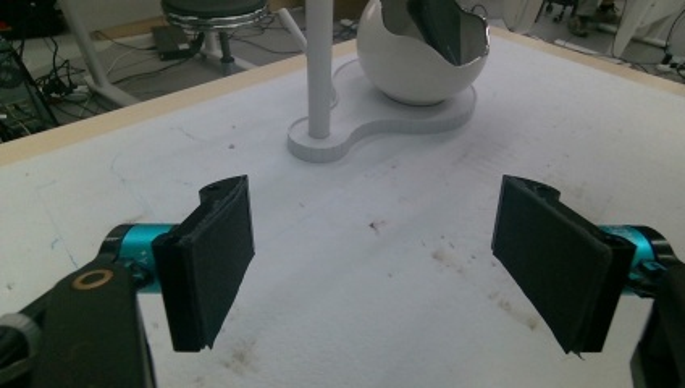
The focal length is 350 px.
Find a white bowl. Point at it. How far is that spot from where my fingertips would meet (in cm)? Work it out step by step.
Where the fingertips would meet: at (372, 217), depth ≈ 11.4 cm
White bowl: at (407, 68), depth ≈ 32.6 cm
Ahead = object depth − fingertip depth = 32.6 − 11.4 = 21.2 cm
Right of the fingertips ≈ 5.1 cm
Down from the fingertips ≈ -12.4 cm
Distance = √(ahead² + right² + down²) = √(21.2² + 5.1² + (-12.4)²) = 25.1 cm
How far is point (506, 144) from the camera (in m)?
0.356
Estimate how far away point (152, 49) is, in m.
2.009
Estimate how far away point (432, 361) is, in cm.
19.4
